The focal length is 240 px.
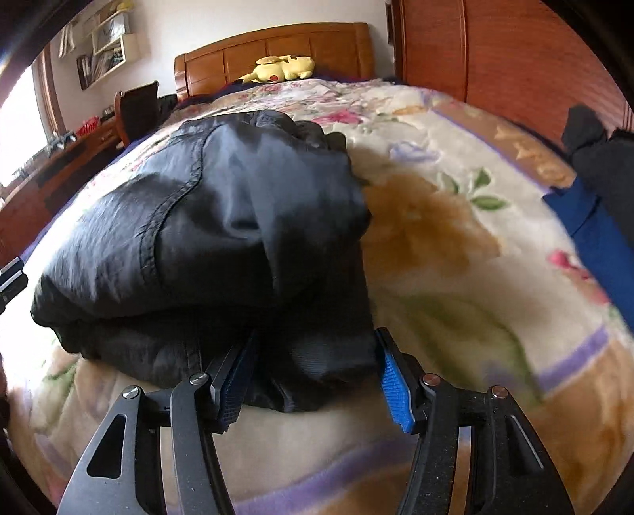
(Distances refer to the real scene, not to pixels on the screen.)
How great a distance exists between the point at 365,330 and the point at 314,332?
22 millimetres

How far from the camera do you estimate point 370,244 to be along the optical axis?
18.2cm

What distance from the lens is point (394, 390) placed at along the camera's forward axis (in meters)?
0.078

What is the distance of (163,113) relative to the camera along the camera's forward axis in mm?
1169

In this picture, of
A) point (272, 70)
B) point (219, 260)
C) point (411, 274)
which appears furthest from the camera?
point (272, 70)

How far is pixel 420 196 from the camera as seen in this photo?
0.216 meters

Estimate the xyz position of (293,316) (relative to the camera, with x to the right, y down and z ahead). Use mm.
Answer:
(-10, 20, 108)

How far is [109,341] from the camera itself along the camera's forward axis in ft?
0.337

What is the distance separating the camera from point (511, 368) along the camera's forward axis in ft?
0.317

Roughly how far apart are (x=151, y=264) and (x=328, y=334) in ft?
0.255

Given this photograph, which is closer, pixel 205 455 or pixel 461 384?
pixel 205 455

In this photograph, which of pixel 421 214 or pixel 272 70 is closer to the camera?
pixel 421 214

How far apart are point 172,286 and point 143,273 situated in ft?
0.047

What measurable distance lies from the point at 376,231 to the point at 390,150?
18.8 centimetres

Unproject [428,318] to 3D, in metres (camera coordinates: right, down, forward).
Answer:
(0.066, 0.028, 0.131)

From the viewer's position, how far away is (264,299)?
0.303 ft

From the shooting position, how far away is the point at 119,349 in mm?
103

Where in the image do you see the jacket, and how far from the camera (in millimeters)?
(222,222), 87 millimeters
